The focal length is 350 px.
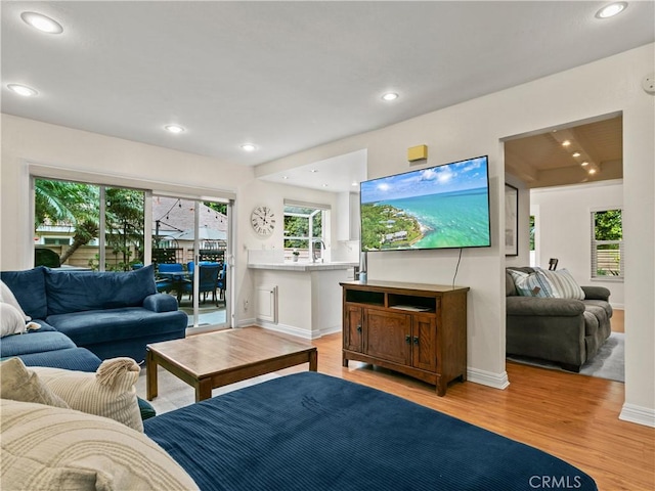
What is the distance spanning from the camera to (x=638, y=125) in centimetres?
226

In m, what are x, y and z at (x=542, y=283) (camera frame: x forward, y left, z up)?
(3.77, -2.29, -0.41)

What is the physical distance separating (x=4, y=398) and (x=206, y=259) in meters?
4.53

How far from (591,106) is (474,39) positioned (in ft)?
3.31

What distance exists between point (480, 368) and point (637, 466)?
1227 mm

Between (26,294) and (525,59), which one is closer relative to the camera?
(525,59)

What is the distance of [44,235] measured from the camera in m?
3.70

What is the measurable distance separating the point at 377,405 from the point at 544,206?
757 centimetres

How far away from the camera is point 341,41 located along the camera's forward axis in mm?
2189

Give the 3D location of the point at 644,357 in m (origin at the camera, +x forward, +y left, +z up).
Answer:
(2.23, -1.99, -0.71)

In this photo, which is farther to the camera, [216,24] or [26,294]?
[26,294]

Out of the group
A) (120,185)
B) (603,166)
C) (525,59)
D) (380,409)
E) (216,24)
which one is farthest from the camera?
(603,166)

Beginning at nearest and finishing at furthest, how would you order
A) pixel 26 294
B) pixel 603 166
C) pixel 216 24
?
1. pixel 216 24
2. pixel 26 294
3. pixel 603 166

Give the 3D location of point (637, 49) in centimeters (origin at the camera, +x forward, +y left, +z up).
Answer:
(226, -198, 125)

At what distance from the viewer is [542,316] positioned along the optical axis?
3355 mm

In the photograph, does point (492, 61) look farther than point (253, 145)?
No

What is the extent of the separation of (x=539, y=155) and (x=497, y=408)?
345 cm

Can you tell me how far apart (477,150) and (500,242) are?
0.80 metres

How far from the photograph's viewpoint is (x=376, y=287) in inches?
124

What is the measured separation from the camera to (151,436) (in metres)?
1.10

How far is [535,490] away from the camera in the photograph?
0.89 meters

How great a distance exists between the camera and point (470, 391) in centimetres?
278

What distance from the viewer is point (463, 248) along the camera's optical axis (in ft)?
9.88
